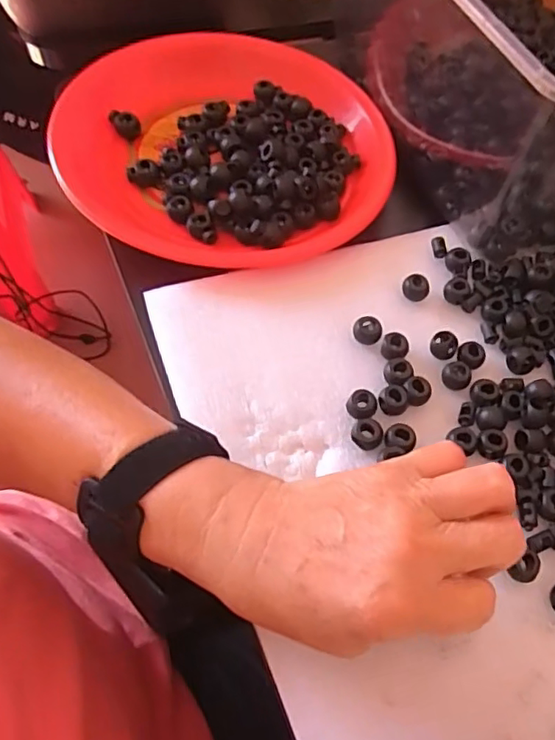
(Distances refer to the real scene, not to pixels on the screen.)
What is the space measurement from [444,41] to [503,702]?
0.473m

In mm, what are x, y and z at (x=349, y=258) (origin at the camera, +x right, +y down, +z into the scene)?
(51, -74, 394)

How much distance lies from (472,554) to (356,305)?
7.52 inches

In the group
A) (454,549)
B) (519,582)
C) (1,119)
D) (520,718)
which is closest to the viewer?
(454,549)

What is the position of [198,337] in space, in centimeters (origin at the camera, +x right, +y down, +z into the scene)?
(-4.5, -1.8, 36.5)

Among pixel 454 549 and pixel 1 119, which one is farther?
pixel 1 119

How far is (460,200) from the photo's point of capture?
0.414 m

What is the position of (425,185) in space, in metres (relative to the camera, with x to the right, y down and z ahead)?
(0.110, -0.133, 0.422)

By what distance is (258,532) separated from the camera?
24.7 centimetres

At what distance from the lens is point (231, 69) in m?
0.490

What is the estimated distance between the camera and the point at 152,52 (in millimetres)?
483

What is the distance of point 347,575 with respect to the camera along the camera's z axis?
0.222 metres

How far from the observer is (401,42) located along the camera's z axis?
1.575ft

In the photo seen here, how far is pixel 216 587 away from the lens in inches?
9.93

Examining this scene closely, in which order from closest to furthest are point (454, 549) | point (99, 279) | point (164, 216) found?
point (454, 549), point (164, 216), point (99, 279)

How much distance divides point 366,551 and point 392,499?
0.026m

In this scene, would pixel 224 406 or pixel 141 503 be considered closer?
pixel 141 503

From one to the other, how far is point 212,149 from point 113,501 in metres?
0.290

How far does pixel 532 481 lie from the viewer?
12.09 inches

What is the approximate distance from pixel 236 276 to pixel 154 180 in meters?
0.107

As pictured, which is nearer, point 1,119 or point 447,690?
point 447,690

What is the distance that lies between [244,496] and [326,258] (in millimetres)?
189

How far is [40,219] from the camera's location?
1.425m
